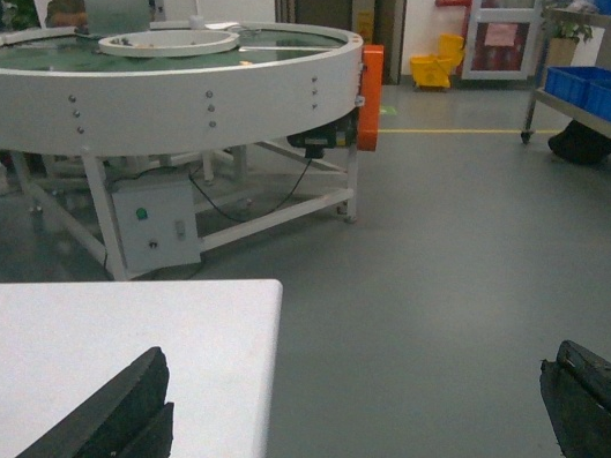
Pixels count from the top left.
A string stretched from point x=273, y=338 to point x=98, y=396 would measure 40.9 cm.
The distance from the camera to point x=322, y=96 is 166.1 cm.
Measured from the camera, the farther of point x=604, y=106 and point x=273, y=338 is point x=604, y=106.
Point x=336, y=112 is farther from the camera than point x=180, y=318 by 125.4 cm.
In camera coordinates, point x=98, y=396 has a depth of 8.3 cm.
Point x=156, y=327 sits 50.0 cm from the camera.
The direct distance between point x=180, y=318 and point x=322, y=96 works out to 129.7 cm.
